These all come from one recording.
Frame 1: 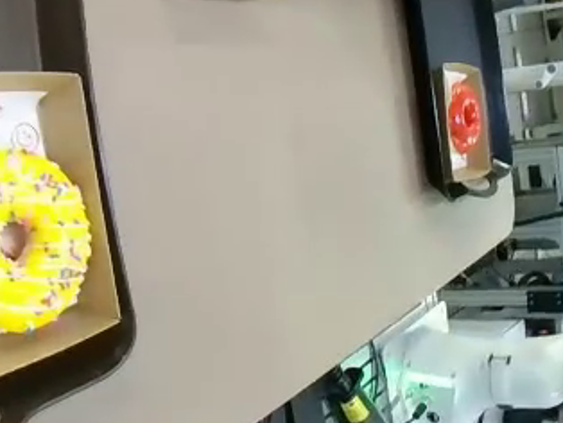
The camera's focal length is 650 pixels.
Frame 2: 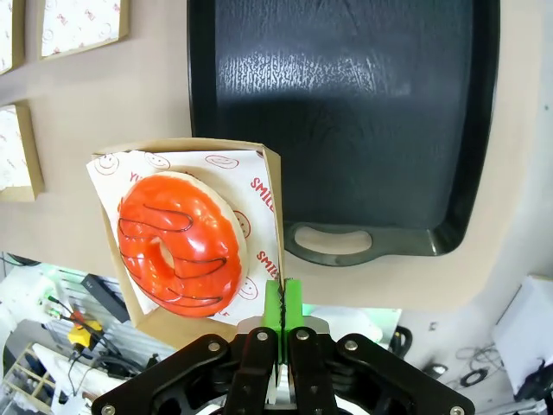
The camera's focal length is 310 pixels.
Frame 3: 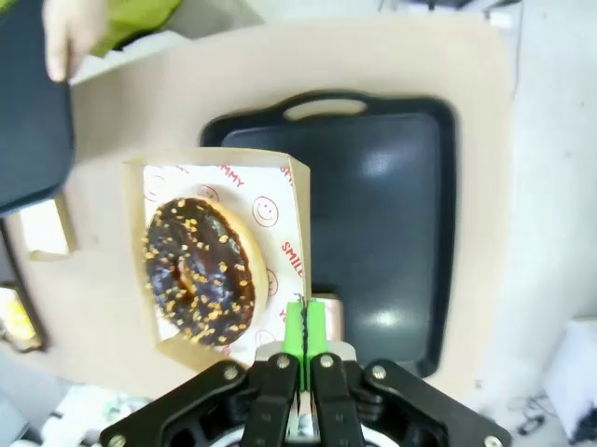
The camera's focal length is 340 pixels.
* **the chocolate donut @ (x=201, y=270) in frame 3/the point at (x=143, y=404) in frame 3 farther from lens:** point at (x=143, y=404) in frame 3
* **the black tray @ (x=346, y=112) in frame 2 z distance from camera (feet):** 1
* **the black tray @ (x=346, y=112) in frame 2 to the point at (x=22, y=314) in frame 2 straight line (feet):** 3
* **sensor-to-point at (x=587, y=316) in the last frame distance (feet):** 4
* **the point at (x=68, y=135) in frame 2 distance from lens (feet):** 1
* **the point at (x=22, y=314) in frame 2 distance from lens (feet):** 2
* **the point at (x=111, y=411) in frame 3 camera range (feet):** 3
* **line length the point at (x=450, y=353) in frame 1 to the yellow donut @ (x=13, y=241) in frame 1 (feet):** 3
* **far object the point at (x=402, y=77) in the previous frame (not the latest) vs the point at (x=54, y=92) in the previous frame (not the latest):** point at (x=54, y=92) in the previous frame (not the latest)
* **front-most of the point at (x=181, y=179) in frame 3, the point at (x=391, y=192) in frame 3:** point at (x=181, y=179) in frame 3
